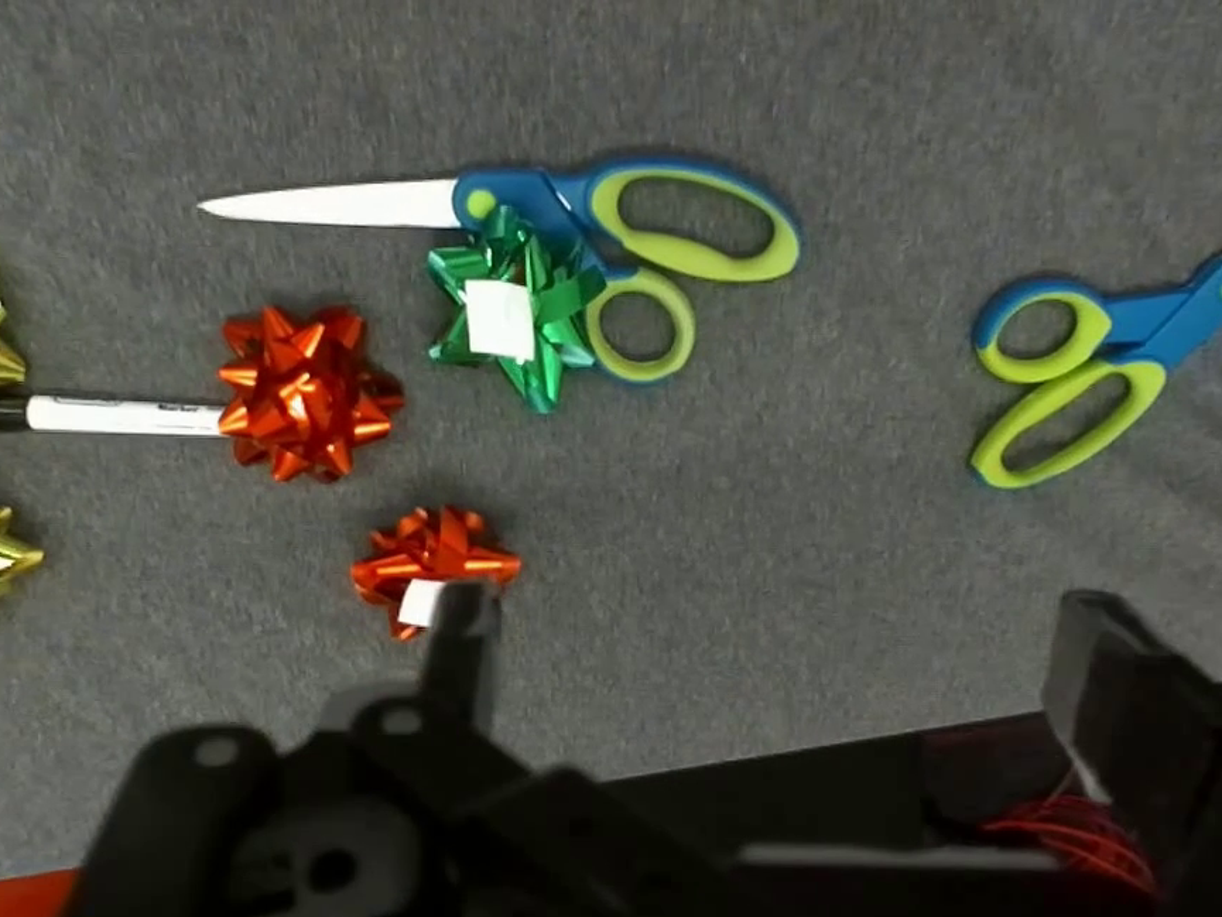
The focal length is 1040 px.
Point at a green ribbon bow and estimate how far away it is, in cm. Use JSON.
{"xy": [507, 256], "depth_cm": 34.8}
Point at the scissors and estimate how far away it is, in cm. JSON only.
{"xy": [564, 202], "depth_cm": 35.6}
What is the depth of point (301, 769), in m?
0.113
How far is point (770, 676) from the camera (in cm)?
48.9
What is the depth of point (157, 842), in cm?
9.3
